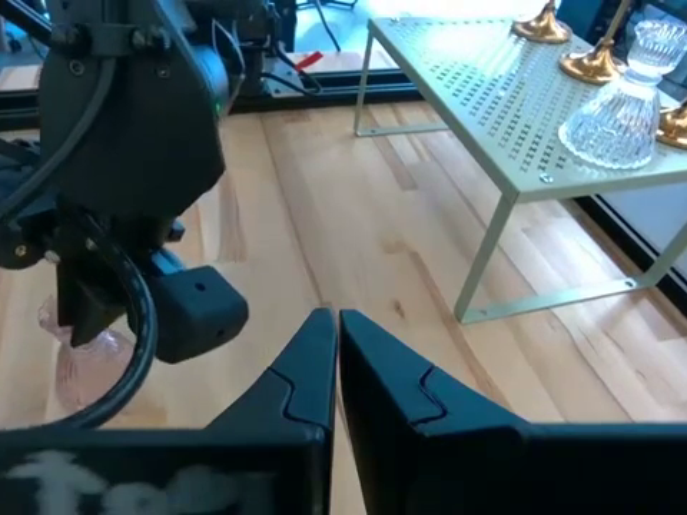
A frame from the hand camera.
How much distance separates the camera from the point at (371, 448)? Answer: 8.1 cm
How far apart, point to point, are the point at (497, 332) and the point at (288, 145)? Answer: 34.9 cm
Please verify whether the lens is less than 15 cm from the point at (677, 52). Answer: no
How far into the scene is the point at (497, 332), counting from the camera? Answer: 44.3 cm
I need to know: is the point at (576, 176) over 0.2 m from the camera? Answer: yes
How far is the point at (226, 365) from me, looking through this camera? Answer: 38.2 cm
